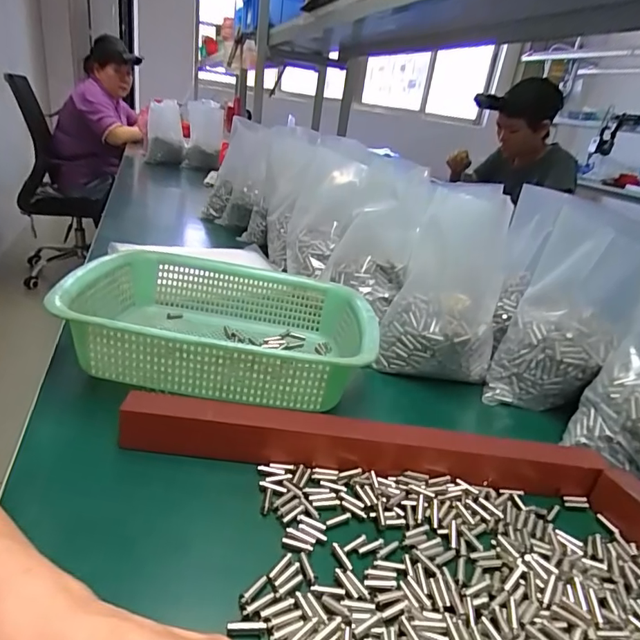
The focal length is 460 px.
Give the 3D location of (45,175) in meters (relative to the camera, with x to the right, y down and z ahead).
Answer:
(-1.321, -0.694, 2.197)

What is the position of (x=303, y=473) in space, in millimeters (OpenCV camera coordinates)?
(-14, 123, 365)

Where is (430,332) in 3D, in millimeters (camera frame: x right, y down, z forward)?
(123, 13, 508)

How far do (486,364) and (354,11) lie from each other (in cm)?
69.6

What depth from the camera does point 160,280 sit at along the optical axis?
1.857 feet

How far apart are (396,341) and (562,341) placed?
0.580 ft

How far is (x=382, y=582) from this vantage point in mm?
287

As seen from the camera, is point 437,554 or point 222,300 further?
point 222,300

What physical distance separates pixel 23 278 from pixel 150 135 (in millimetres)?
1153

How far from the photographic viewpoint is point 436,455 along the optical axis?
1.224ft

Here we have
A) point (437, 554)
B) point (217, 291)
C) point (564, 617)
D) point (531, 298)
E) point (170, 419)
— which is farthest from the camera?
point (217, 291)

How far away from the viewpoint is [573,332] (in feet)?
1.595

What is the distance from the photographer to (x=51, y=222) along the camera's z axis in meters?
2.428

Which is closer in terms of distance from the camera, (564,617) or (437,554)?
(564,617)

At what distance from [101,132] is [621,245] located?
7.445ft

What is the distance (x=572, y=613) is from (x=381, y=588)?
115 mm

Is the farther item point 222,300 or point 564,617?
point 222,300

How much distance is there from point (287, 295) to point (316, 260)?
0.144 m

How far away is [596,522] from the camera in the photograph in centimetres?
37.0

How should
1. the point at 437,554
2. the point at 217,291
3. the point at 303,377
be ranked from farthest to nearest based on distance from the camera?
the point at 217,291
the point at 303,377
the point at 437,554

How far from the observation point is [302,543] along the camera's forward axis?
305mm

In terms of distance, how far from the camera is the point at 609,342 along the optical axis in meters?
0.486

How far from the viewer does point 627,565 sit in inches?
12.69
